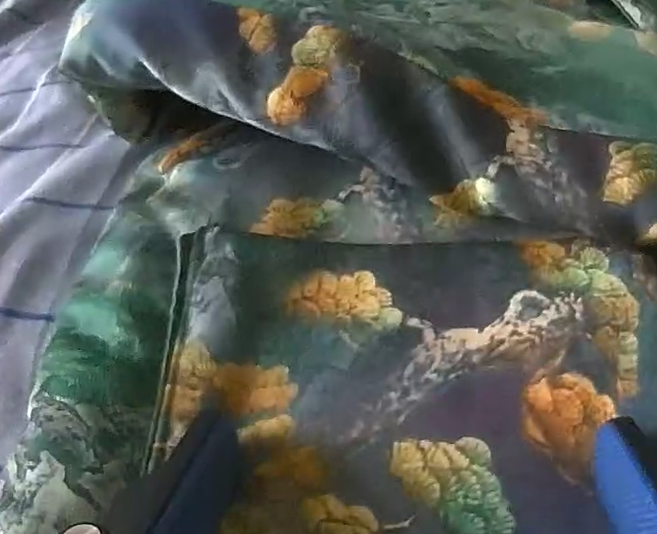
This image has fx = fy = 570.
Is distance camera to the spot at (305, 88) smaller than 0.08 meters? Nope.
How far does the camera sit from the spot at (54, 260)? 0.155 meters.
What's the as-the-crow-flies distance from the spot at (627, 445) to the spot at (54, 260)? 0.152 meters.
Determine whether the spot at (245, 375) is positioned farther from the camera than the spot at (312, 28). Nope.
Camera-to-spot at (505, 107) range? 0.127 meters.
closer one? the spot at (627, 445) / the spot at (118, 159) The spot at (627, 445).
How far apart, point to point, are the spot at (118, 159) and the spot at (245, 375)? 0.114 meters.
